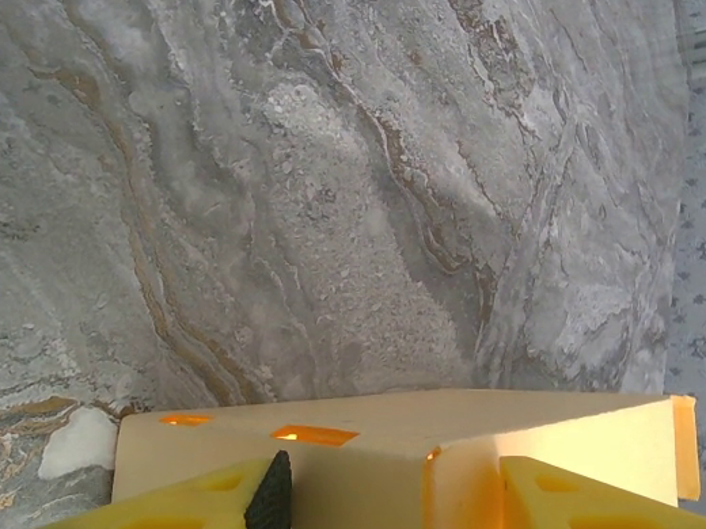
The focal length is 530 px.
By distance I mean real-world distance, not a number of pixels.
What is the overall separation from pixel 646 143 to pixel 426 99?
0.332m

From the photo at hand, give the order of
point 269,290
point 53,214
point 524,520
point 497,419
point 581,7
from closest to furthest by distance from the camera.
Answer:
point 524,520 < point 497,419 < point 53,214 < point 269,290 < point 581,7

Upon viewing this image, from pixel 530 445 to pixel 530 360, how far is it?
237mm

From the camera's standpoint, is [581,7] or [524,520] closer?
[524,520]

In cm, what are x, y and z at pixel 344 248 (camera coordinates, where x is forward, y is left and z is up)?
(20.3, 0.3, 0.6)

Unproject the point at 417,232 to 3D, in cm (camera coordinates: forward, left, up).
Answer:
(23.5, -2.9, 1.4)

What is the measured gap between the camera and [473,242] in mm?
268

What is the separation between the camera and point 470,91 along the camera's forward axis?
0.262m

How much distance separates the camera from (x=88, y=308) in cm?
13.8

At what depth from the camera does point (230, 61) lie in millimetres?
167

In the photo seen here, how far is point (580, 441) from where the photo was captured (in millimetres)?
112

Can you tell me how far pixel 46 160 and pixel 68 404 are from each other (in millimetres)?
60

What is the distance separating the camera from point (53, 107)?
132 mm

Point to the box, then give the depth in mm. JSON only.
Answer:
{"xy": [547, 437], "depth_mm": 101}

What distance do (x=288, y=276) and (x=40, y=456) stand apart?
3.46 inches

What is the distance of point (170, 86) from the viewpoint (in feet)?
0.503

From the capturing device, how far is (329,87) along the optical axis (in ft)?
0.642

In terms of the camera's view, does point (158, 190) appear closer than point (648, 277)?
Yes
